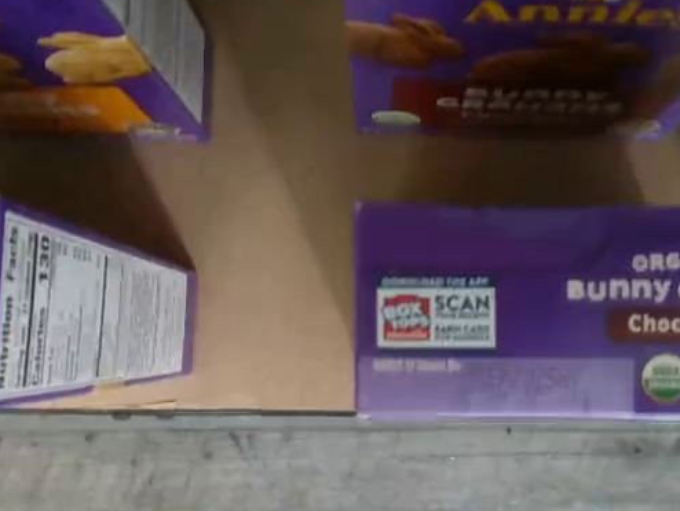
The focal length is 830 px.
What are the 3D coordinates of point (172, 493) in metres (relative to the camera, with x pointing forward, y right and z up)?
(0.436, -0.087, -0.124)

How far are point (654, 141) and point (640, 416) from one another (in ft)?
0.749

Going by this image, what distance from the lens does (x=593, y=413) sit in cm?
16.9

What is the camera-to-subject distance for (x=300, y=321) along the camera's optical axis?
37.4cm

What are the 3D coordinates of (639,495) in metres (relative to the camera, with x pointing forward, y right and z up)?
(0.426, 0.155, -0.123)

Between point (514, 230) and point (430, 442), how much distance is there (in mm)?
281

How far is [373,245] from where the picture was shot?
0.574ft

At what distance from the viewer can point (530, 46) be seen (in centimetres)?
26.1

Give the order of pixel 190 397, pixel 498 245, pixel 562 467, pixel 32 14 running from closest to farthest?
pixel 498 245 < pixel 32 14 < pixel 190 397 < pixel 562 467

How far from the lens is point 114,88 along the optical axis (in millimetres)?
304

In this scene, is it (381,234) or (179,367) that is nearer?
(381,234)

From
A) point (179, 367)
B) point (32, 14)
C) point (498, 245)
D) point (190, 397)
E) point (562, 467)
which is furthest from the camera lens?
point (562, 467)

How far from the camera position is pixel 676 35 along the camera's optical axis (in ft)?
0.812

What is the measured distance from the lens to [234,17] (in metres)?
0.383

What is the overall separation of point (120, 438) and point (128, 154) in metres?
0.155

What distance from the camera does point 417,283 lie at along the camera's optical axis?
0.173m

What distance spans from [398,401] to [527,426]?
0.280 metres

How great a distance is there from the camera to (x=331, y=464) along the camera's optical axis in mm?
435

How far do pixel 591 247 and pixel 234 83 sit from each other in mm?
245

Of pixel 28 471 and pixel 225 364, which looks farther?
pixel 28 471

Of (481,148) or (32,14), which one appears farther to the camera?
(481,148)

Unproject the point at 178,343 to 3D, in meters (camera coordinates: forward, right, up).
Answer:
(0.346, -0.067, -0.037)
